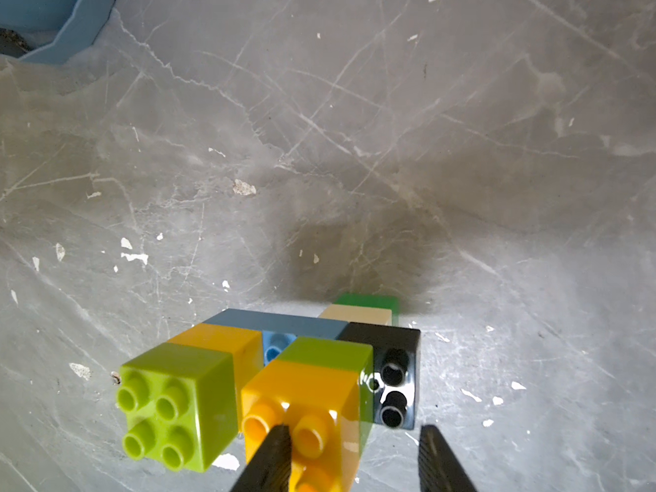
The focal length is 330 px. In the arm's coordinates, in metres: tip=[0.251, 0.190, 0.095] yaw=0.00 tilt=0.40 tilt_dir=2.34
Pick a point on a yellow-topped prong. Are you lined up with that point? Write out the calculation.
Yellow-topped prong: pixel (300, 406)
Going straight down, the gripper lands at: (353, 442)
Offset right in the image: about -0.013 m
Offset up in the image: about 0.013 m
Image right, in the arm's axes = (cos(yaw), sin(yaw)) = (cos(0.00), sin(0.00)) = (1.000, 0.000)
Image up, in the arm's axes = (-sin(yaw), cos(yaw)) = (0.000, 1.000)
Move = offset right * image right + offset up * image up = -0.013 * (1.000, 0.000) + 0.013 * (0.000, 1.000) = (-0.013, 0.013) m
Goal = tip + move = (0.251, 0.190) + (-0.013, 0.013) = (0.238, 0.203) m
Distance to move = sqrt((-0.013)^2 + 0.013^2) = 0.018 m
Lined up (within 0.02 m)? 0.018 < 0.02, so yes
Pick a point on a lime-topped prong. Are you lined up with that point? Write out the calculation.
Lime-topped prong: pixel (178, 406)
Going straight down, the gripper lands at: (353, 442)
Offset right in the image: about -0.054 m
Offset up in the image: about 0.006 m
Image right, in the arm's axes = (cos(yaw), sin(yaw)) = (cos(0.00), sin(0.00)) = (1.000, 0.000)
Image up, in the arm's axes = (-sin(yaw), cos(yaw)) = (0.000, 1.000)
Move = offset right * image right + offset up * image up = -0.054 * (1.000, 0.000) + 0.006 * (0.000, 1.000) = (-0.054, 0.006) m
Goal = tip + move = (0.251, 0.190) + (-0.054, 0.006) = (0.197, 0.196) m
Distance to move = sqrt((-0.054)^2 + 0.006^2) = 0.054 m
Lined up (within 0.02 m)? 0.054 >= 0.02, so no
